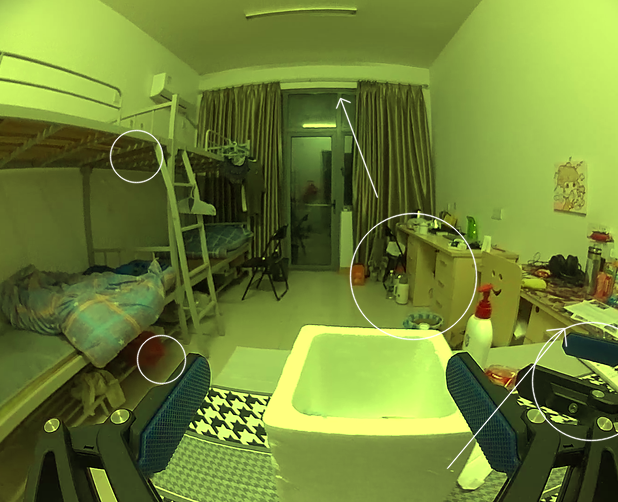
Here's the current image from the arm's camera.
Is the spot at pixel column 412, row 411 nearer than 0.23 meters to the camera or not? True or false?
False
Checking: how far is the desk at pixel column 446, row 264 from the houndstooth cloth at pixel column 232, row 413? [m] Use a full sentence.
The real-world distance between the desk at pixel column 446, row 264 and the houndstooth cloth at pixel column 232, row 413 is approximately 1.87 meters.
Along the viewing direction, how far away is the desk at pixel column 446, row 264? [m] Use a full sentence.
In this image, the depth of the desk at pixel column 446, row 264 is roughly 1.89 meters.
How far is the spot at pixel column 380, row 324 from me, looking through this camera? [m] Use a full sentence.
Measured from the camera, the spot at pixel column 380, row 324 is 2.35 meters away.
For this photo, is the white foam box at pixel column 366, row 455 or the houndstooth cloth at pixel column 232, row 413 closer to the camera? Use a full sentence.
From the camera's viewpoint, the closer of the white foam box at pixel column 366, row 455 and the houndstooth cloth at pixel column 232, row 413 is the white foam box.
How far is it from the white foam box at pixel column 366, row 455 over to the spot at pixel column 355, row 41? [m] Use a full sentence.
Measured in 3D, the distance from the white foam box at pixel column 366, row 455 to the spot at pixel column 355, row 41 is 3.97 meters.
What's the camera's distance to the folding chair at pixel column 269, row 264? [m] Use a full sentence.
From the viewpoint of this photo, the folding chair at pixel column 269, row 264 is 3.23 meters away.
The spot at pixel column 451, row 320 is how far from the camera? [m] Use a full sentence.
The spot at pixel column 451, row 320 lies at roughly 1.78 meters from the camera.
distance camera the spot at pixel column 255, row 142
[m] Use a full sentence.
The spot at pixel column 255, row 142 has a depth from the camera of 3.76 meters.
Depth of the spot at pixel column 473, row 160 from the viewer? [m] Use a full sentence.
From where the picture was taken, the spot at pixel column 473, row 160 is about 2.42 meters away.
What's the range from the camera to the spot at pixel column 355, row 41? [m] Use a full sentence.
The camera is separated from the spot at pixel column 355, row 41 by 2.90 meters.
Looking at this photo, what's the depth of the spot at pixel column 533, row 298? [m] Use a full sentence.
The image puts the spot at pixel column 533, row 298 at a depth of 0.85 meters.
